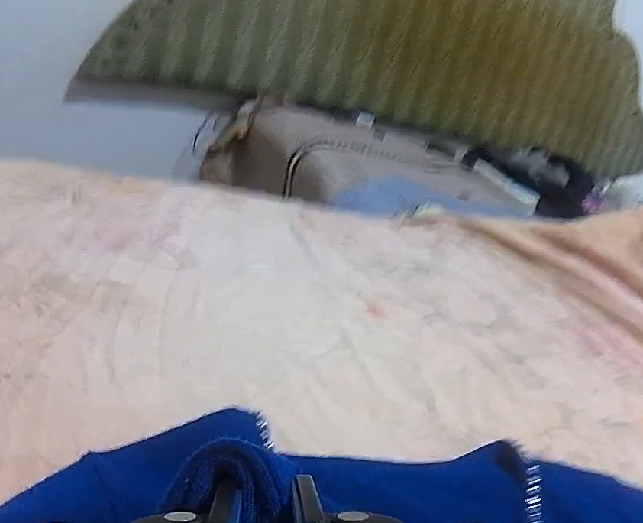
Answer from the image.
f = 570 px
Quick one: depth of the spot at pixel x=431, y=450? 12.1 inches
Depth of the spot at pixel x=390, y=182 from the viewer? 36.9 inches
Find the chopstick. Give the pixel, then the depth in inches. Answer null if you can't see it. null
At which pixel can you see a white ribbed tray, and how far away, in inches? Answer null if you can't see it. null
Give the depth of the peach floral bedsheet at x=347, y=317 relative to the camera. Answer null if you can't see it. 16.4 inches
